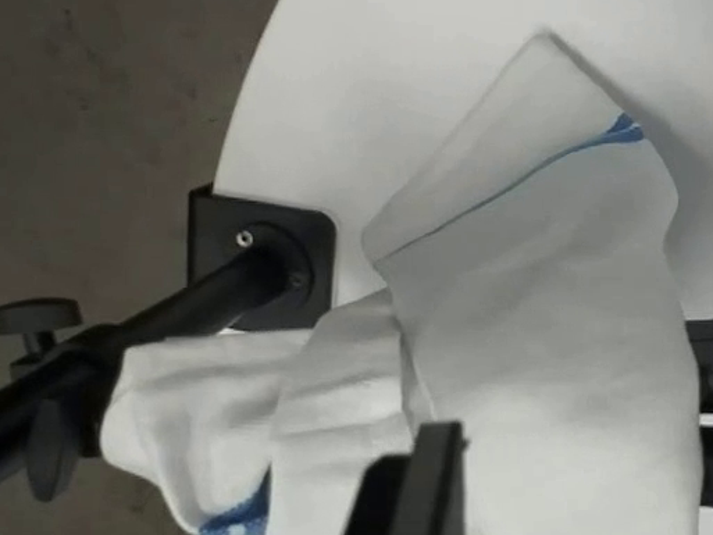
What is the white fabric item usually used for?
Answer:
Drying or wiping things
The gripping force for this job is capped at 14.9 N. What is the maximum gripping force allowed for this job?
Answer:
The gripping force must not go above 14.9 N.
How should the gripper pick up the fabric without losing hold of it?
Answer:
Pinch a raised fold or a free corner firmly, then lift slowly.
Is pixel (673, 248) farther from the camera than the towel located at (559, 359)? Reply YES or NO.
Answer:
YES.
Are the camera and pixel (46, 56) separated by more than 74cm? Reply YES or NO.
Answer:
YES.
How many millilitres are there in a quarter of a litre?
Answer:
There are 250 millilitres in a quarter of a litre.
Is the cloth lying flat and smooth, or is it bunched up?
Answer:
Partly folded and rumpled
